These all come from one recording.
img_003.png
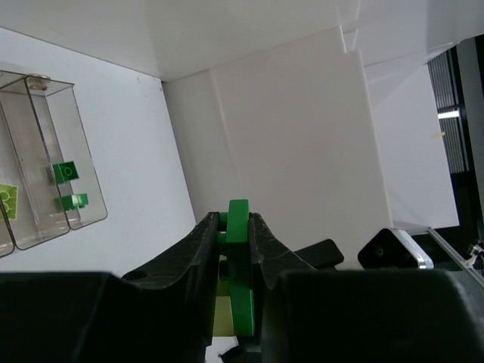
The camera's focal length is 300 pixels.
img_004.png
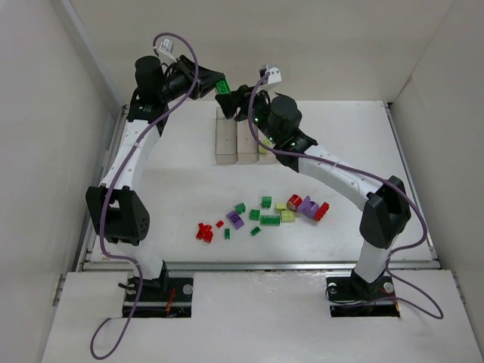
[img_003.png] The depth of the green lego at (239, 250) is 0.121 m.
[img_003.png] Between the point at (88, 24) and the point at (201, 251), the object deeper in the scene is the point at (88, 24).
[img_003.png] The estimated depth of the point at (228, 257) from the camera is 0.122 m.
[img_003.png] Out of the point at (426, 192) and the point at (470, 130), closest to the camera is the point at (426, 192).
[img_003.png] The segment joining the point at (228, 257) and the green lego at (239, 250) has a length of 0.006 m.
